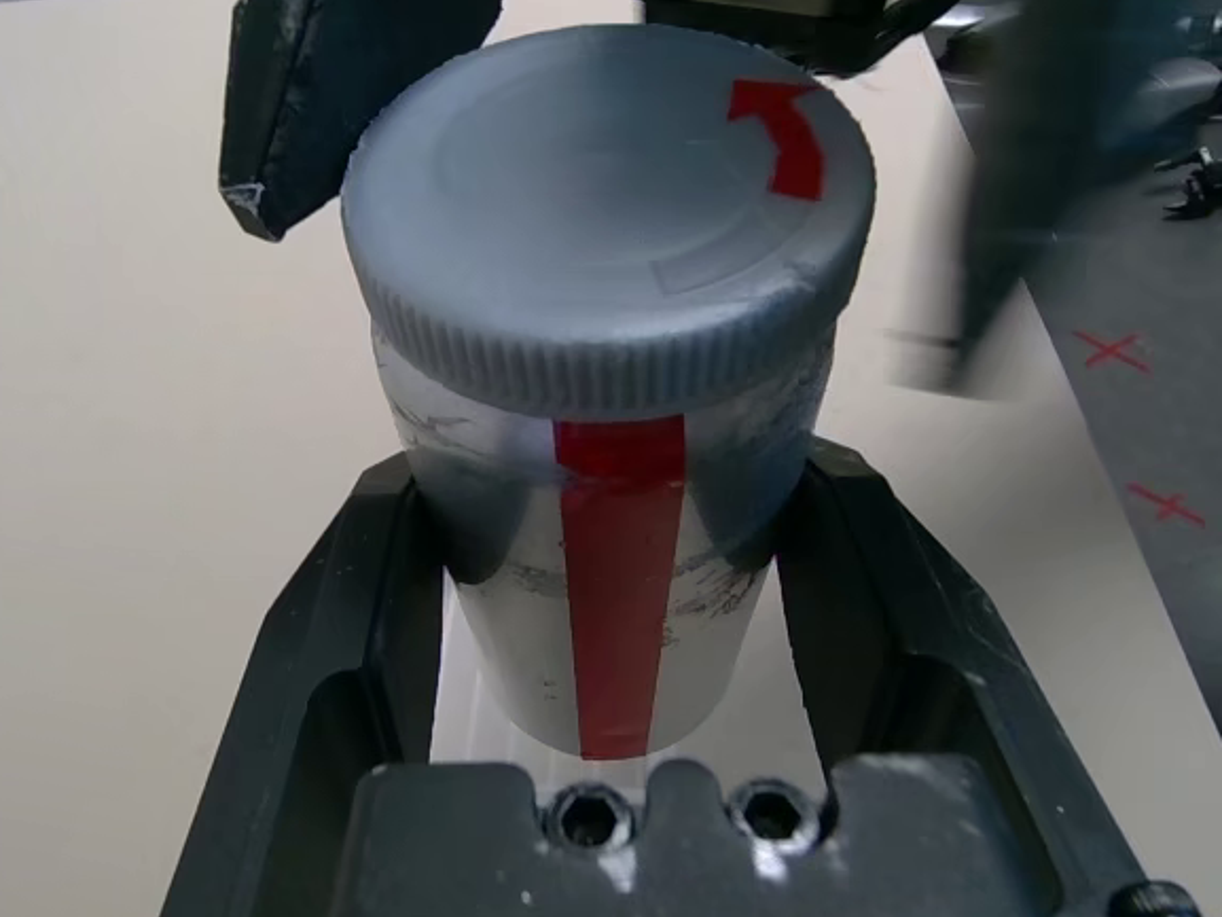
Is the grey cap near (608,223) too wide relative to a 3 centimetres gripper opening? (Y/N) Y
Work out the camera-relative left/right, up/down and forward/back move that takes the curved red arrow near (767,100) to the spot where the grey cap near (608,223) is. left: 1.5 centimetres, down: 1.4 centimetres, back: 0.7 centimetres
